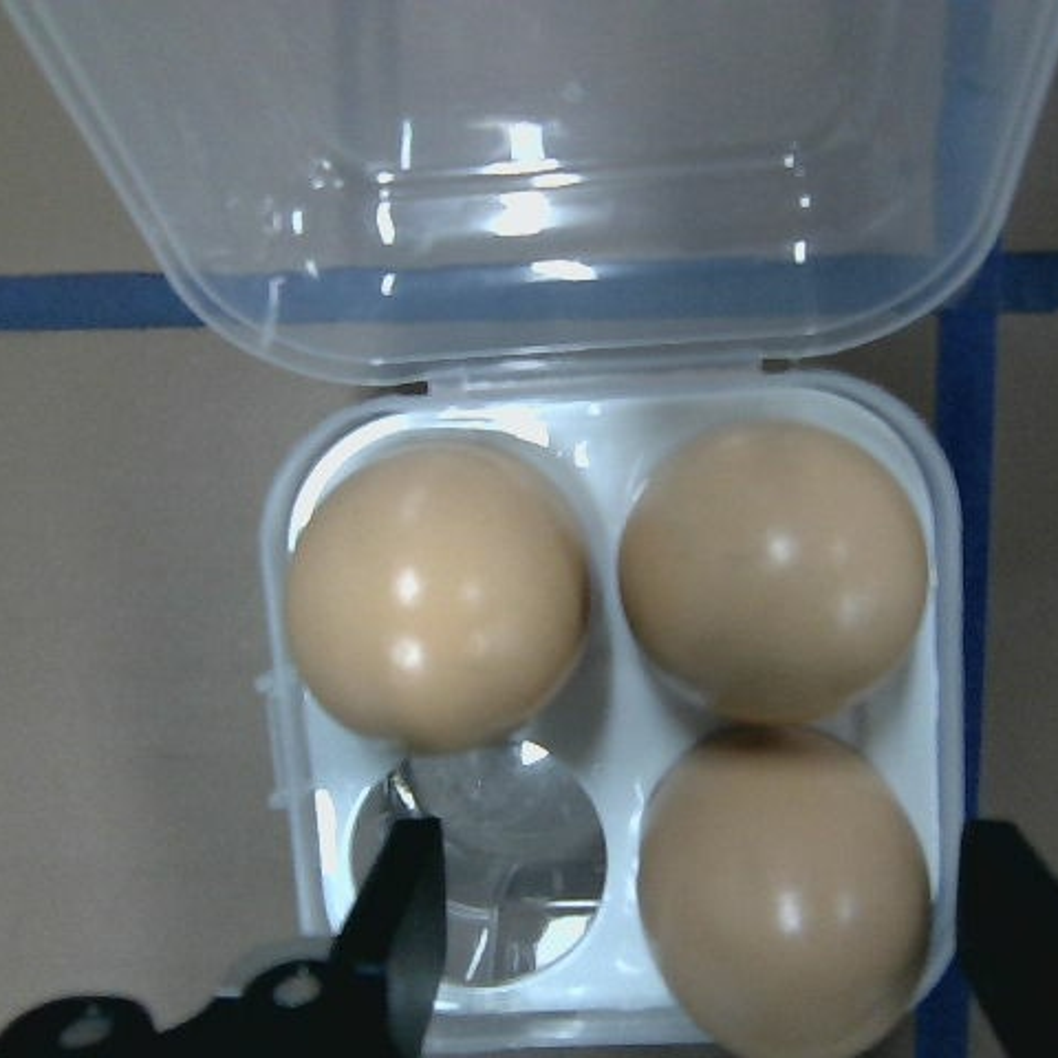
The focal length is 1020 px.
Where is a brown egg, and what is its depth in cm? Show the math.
Position in the image: (783, 876)
Edge pixels: (638, 892), (929, 892)
Span in pixels = 929 - 638 = 291 px
Actual span ~ 4.0 cm
Depth = focal length * actual span / span in pixels = 1020 * 4.0 / 291 = 14.0 cm
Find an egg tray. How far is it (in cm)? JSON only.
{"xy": [618, 726], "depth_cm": 16.0}
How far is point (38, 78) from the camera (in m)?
0.17
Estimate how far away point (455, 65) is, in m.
0.17
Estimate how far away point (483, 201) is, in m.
0.17
